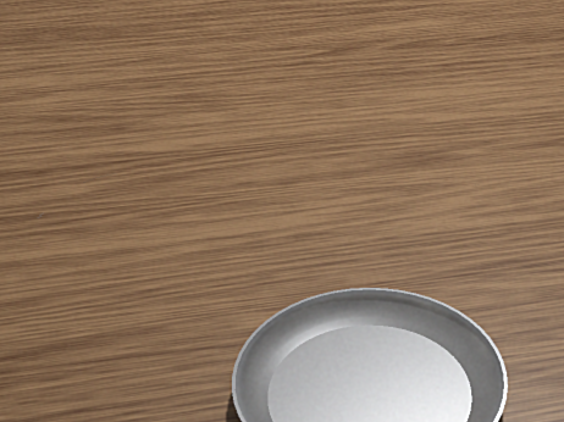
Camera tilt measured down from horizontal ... 36°
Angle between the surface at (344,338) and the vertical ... 90°
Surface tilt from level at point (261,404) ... 23°
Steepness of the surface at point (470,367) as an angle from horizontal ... 23°
